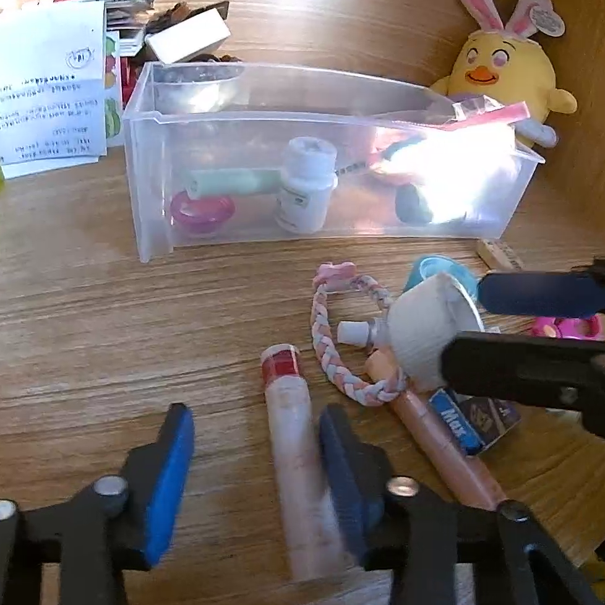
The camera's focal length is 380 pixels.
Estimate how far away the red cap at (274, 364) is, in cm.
13.6
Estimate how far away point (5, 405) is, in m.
0.125
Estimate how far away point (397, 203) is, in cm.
20.2
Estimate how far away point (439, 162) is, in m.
0.182
